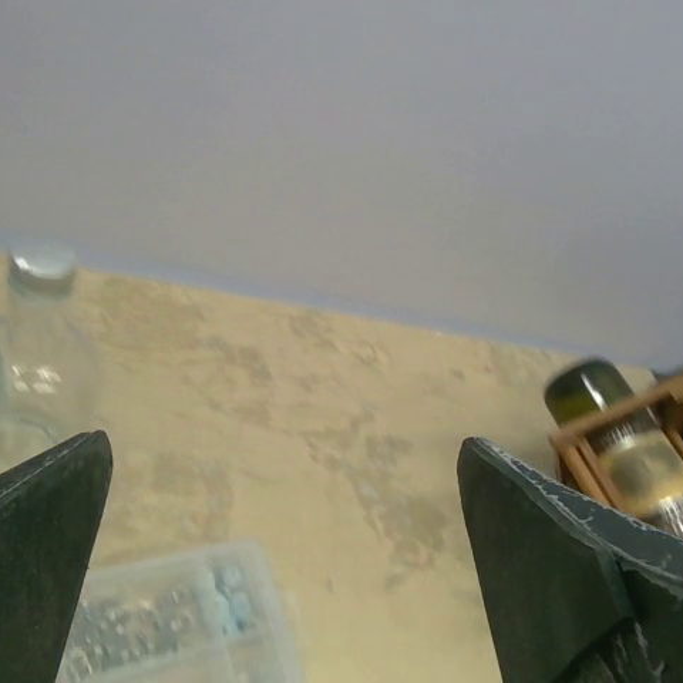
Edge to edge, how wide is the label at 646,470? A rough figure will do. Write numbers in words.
two inches
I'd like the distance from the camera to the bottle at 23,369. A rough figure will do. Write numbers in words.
fifteen inches
